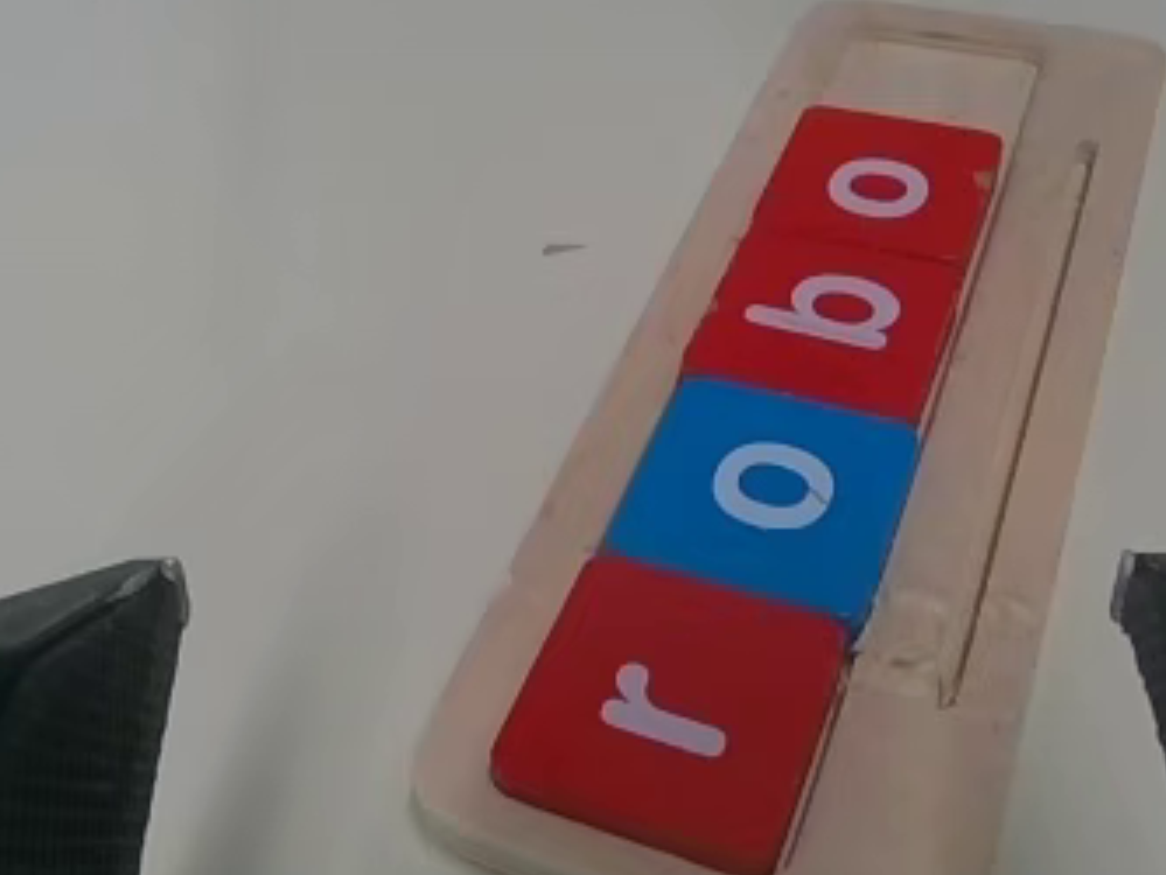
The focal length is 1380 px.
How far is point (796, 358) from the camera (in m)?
0.167
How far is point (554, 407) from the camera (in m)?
0.179
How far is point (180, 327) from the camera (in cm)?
19.5
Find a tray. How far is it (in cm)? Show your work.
Pixel: (1038, 495)
Endpoints: (597, 405), (1062, 537)
Span in pixels = √((1062 - 597)² + (537 - 405)²) = 483 px
Actual span ≈ 5.6 cm
Depth = focal length · actual span / span in pixels = 1380 · 5.6 / 483 = 16.0 cm
